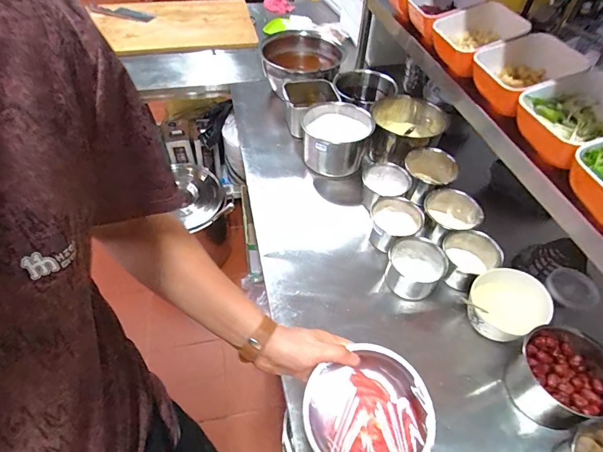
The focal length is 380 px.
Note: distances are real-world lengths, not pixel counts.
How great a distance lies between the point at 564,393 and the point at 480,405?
13.6 centimetres

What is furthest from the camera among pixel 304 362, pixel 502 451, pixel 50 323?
pixel 502 451

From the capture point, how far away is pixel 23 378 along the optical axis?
0.247 m

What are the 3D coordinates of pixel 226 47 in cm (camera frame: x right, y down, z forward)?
(-32.7, -77.7, 162.5)

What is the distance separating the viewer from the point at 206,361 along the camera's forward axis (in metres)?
1.497

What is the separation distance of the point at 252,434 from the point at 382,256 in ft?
2.885

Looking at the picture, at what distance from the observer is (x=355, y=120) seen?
3.491ft

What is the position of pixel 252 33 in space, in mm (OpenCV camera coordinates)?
(-218, -850, 1653)

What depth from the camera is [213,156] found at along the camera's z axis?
1.642 metres

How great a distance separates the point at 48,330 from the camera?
0.251 metres

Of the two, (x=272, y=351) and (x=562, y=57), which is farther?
(x=562, y=57)

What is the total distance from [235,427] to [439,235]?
1007 mm

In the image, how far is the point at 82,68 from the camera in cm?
24.1

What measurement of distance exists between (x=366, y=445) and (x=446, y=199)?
2.100 feet

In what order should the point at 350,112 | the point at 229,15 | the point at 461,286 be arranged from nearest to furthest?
the point at 461,286
the point at 350,112
the point at 229,15

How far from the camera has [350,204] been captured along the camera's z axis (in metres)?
1.038

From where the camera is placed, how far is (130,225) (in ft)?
1.562

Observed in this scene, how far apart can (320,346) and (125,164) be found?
0.327 m

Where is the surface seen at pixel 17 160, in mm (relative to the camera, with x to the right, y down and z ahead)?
(-162, -38, 212)

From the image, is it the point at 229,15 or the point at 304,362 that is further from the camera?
the point at 229,15

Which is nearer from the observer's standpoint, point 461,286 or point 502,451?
point 502,451

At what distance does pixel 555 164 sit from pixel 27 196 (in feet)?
2.395

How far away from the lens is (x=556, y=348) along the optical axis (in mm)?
695
